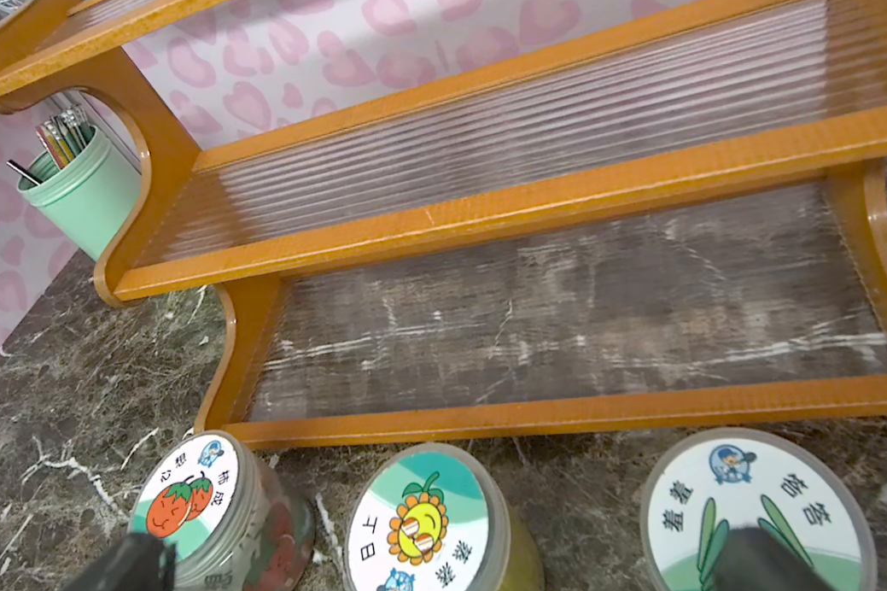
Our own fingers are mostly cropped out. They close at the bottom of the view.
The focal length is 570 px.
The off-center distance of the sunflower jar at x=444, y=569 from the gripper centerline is 0.003 metres right.
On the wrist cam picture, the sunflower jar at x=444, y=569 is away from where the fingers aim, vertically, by 0.166 metres down.
